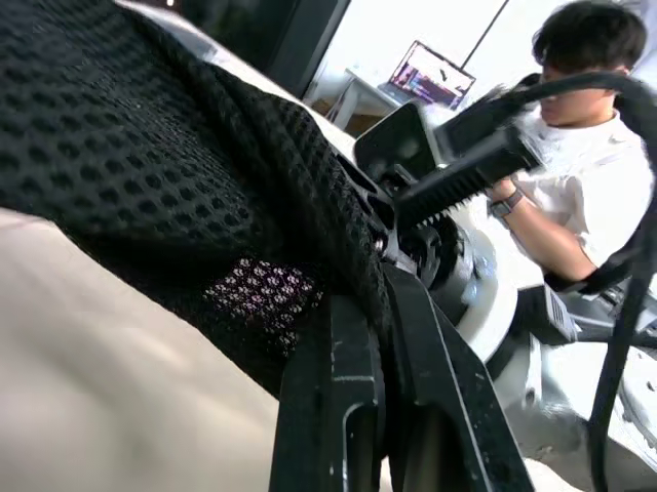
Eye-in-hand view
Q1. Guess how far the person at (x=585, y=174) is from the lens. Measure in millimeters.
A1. Roughly 863 mm.

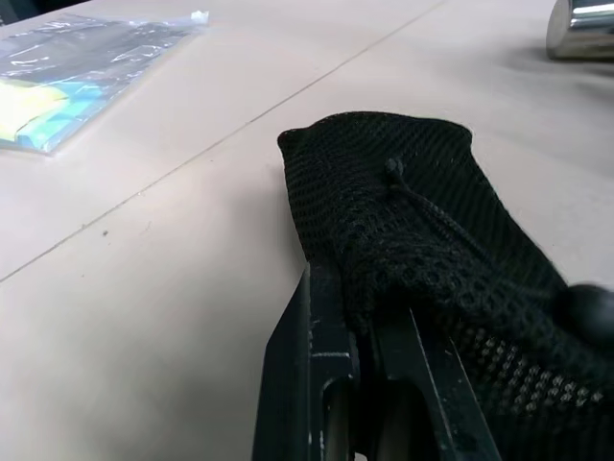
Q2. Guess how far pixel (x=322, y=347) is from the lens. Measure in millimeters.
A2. Roughly 59 mm.

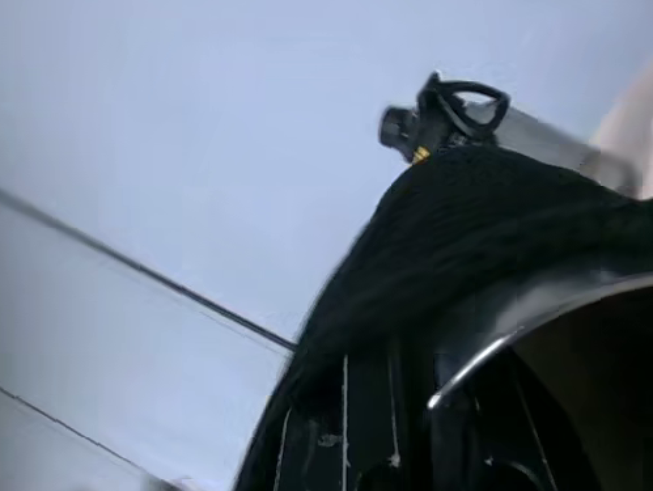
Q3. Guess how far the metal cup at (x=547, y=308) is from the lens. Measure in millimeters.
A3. Roughly 66 mm.

